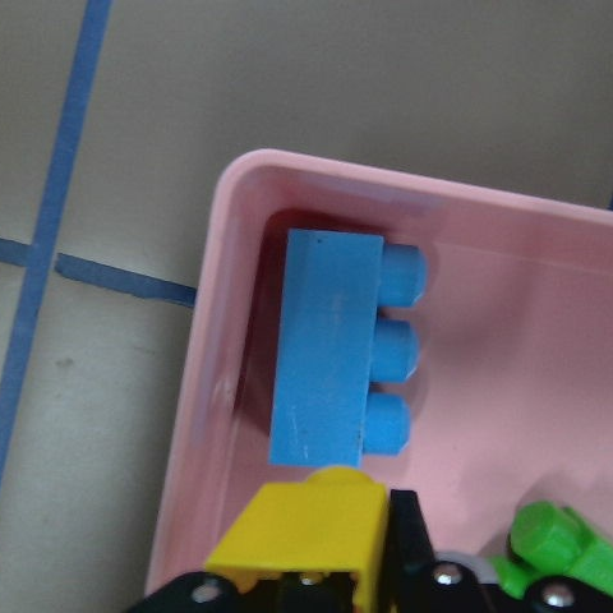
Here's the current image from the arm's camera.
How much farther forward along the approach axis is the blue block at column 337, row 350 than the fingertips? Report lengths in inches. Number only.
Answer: 3.1
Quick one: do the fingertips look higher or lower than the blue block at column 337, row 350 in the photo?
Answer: Lower
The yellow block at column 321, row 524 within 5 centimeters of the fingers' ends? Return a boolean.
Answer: True
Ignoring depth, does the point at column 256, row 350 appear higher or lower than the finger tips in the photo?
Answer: Higher
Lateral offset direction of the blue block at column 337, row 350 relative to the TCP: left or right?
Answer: left
